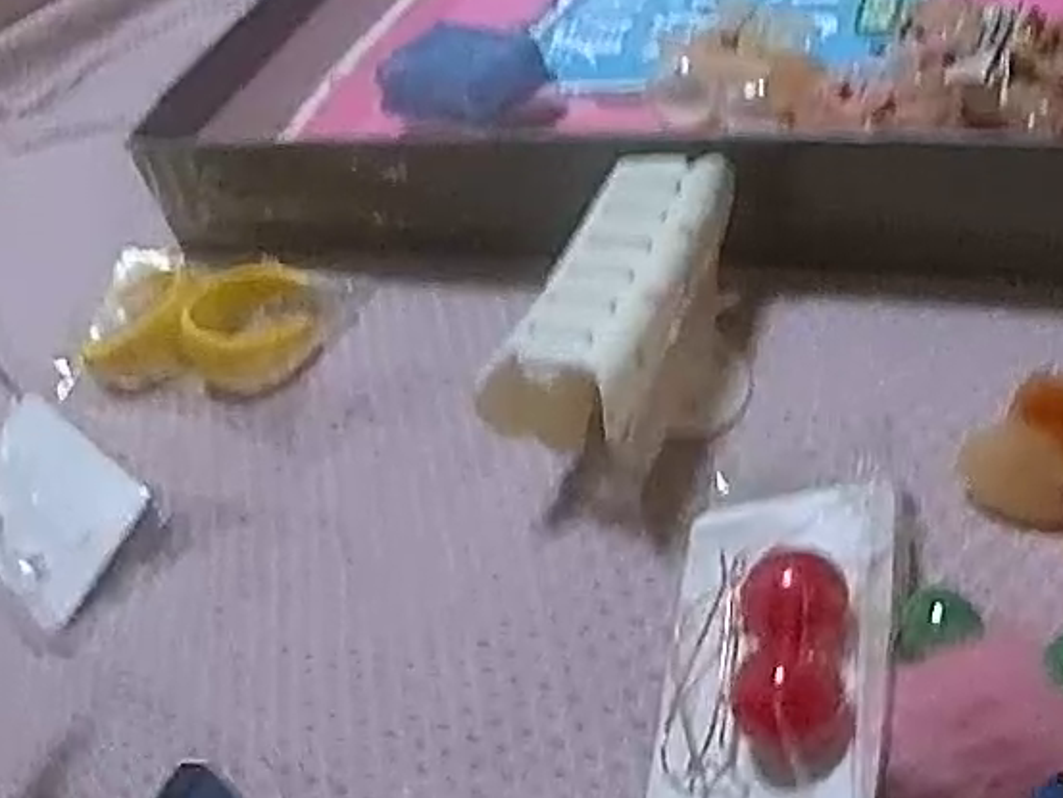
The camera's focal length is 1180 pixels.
Explaining to a person looking back at the camera: is the pink pompom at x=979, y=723 on their right or left relative to the red cherry-like ornament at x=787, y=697?
left
To keep a tool well away from the red cherry-like ornament, on which side of the pink pompom should it wait, right or left in the image?
right
